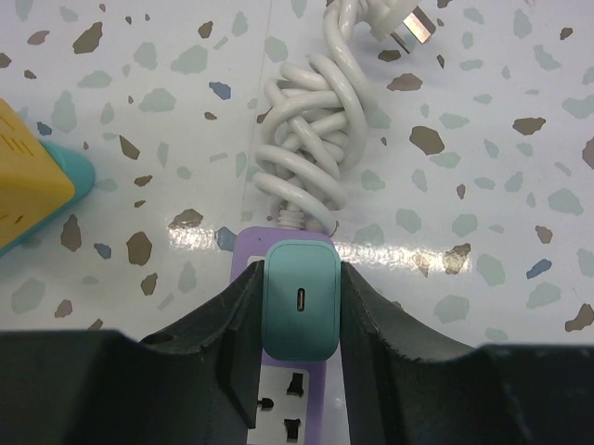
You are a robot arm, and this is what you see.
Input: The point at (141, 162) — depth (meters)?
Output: approximately 0.212 meters
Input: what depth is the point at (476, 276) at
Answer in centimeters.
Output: approximately 20.0 centimeters
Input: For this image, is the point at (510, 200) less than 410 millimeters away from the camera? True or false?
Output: true
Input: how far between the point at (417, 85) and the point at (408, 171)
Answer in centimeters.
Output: approximately 5.5 centimeters
